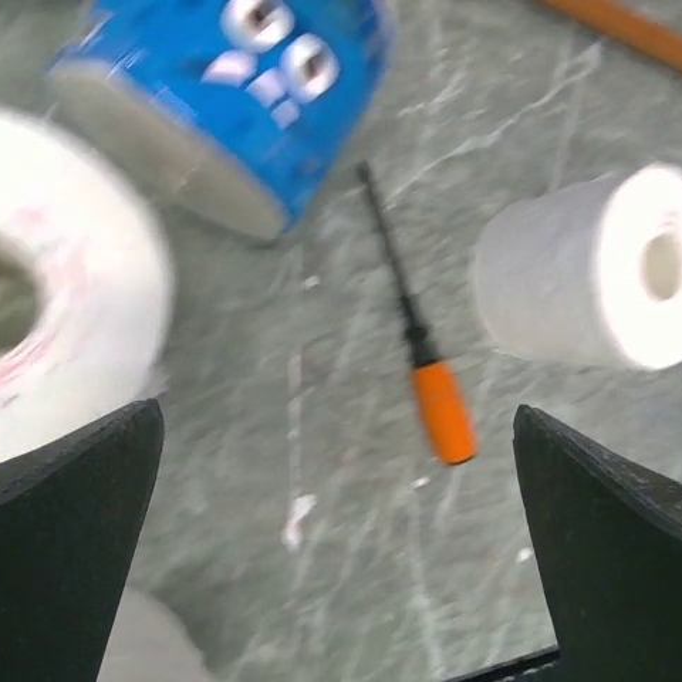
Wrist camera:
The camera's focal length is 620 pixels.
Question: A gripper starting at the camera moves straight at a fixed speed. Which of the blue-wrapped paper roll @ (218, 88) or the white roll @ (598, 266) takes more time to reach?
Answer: the white roll

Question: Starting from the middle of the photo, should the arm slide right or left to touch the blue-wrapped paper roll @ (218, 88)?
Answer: left

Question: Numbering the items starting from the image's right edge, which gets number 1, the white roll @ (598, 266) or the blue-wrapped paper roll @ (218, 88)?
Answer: the white roll

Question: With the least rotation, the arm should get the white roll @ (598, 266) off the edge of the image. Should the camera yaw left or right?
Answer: left

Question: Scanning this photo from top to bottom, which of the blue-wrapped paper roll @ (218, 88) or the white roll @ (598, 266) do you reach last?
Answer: the white roll

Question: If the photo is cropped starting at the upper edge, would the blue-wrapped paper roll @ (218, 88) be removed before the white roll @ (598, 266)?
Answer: yes

